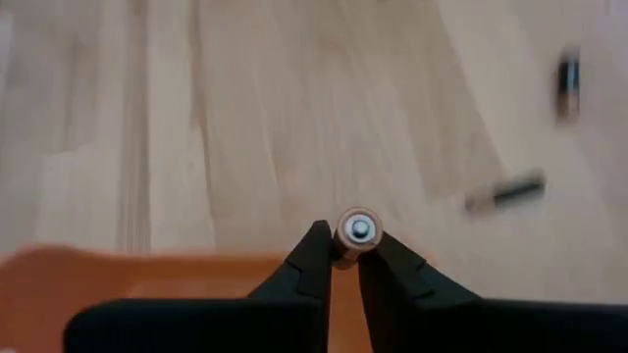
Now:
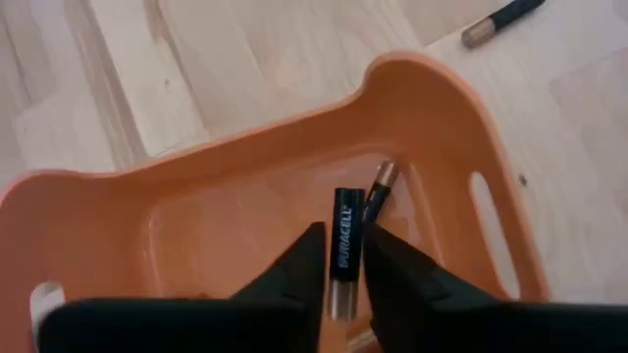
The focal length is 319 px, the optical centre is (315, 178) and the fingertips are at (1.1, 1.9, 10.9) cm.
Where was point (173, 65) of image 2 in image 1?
[201, 150]
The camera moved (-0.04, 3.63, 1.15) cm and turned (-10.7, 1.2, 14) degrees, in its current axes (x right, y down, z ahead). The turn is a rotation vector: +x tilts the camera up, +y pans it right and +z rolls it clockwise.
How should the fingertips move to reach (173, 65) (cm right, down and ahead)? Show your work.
Match in image 1: (201, 150)
Lens distortion: small
Without the rotation = (201, 150) rotated by (10.7, -1.2, -14) degrees = (179, 119)
Parallax in y = 119 - 65 = 54 px
Pixels from centre = 119 - 178 = -59 px
Depth = (focal length * move down - pixels from centre * move ahead) / parallax = (319 * 3.63 - (-59) * 1.15) / 54 = (1157.97 - (-67.85)) / 54 = 1225.82 / 54 = 22.7 cm
Right of the camera ≈ -10.3 cm
Down from the camera ≈ -8.2 cm
From the fingertips = (right, down, depth) - fingertips = (-10.3, -8.2, 22.7) - (1.1, 1.9, 10.9) = (-11.4, -10.1, 11.8) cm
Is that point where the fingertips would close? no
